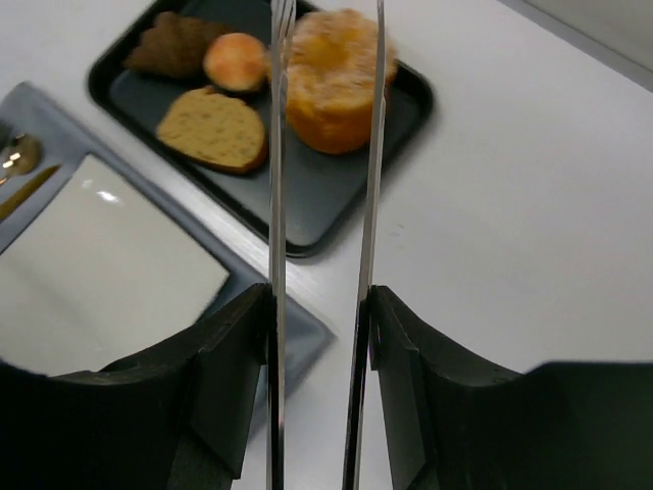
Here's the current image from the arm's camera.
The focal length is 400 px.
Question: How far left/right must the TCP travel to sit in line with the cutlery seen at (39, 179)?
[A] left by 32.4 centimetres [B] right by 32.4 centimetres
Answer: A

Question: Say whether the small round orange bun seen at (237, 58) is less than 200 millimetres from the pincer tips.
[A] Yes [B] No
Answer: B

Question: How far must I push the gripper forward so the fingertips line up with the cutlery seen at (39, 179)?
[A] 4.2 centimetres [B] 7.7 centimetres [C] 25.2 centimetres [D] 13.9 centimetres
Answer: C

